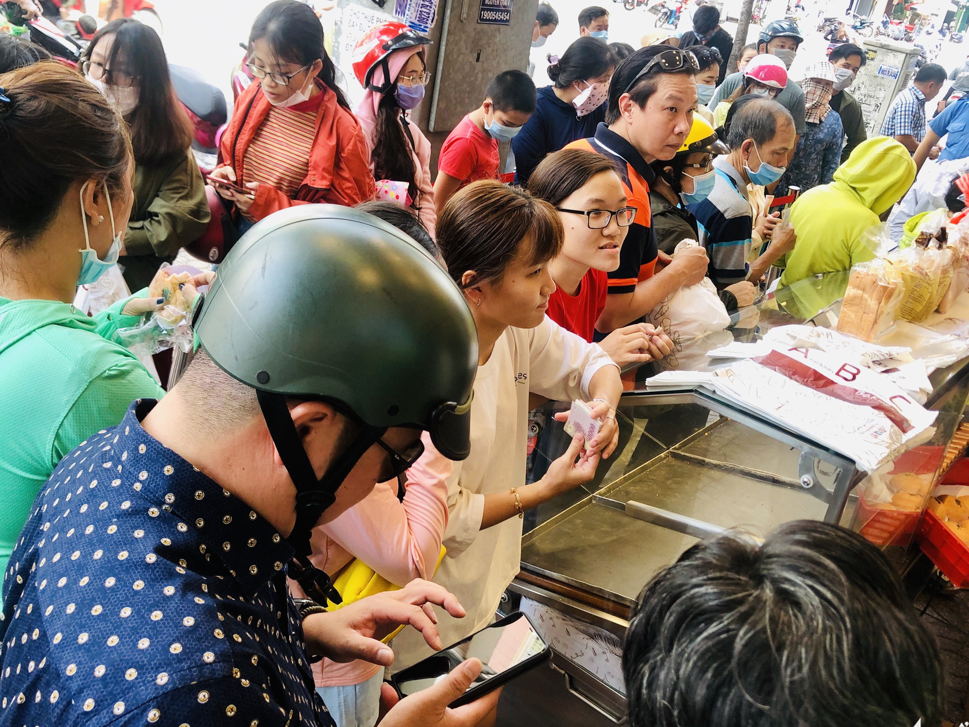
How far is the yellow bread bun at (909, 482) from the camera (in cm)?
278.7
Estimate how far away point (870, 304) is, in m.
2.90
